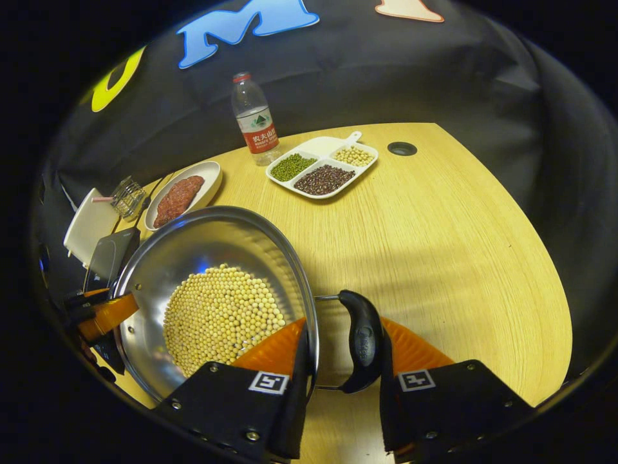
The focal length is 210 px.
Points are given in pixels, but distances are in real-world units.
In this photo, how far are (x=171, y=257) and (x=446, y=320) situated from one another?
31.8 cm

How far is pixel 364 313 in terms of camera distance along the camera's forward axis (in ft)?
0.37

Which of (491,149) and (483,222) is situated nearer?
(483,222)

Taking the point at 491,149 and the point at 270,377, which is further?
the point at 491,149

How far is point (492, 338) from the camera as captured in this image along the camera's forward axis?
0.361ft

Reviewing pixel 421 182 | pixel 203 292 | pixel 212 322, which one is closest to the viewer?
pixel 212 322

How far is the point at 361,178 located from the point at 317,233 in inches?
4.83

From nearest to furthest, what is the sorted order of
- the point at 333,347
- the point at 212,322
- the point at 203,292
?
the point at 333,347, the point at 212,322, the point at 203,292

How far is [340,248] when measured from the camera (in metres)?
0.22

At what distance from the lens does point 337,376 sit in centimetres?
13.6

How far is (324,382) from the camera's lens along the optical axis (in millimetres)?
135

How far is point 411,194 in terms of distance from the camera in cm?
24.7

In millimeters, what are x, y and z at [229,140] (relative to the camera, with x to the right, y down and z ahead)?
(-219, -273, 471)

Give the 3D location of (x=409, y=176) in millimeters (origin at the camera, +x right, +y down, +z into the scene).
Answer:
(146, -96, 270)

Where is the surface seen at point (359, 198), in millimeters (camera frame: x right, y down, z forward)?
(66, -50, 264)

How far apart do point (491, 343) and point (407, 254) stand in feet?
0.47

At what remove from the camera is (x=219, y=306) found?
0.20 m

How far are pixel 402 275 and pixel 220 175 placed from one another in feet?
1.19

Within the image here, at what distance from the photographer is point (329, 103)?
1.249 feet

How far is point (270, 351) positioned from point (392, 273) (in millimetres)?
144

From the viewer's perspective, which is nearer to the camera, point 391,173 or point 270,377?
point 270,377

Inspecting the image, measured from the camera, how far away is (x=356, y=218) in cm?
24.4

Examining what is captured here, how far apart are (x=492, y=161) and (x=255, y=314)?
2.124 ft
